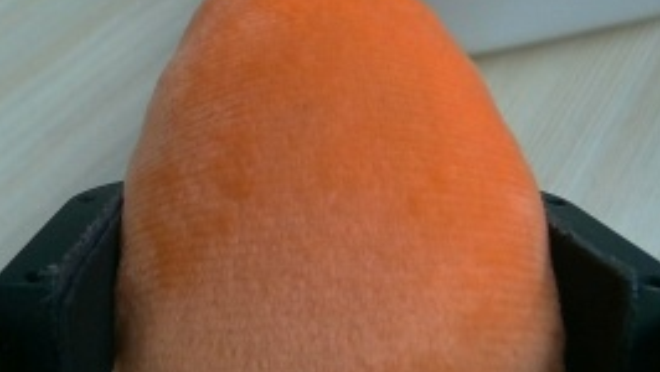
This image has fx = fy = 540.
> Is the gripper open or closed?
The gripper is open, with its jaws wide apart around an object.
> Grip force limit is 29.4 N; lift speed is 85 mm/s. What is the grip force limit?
29.4 N
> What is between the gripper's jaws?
A fuzzy orange object
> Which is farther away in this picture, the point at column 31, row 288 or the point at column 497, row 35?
The point at column 497, row 35
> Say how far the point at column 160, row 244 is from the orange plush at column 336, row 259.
~0.025 m
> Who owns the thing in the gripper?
I can't tell who owns it from the photo.
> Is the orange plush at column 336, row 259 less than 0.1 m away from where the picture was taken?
Yes
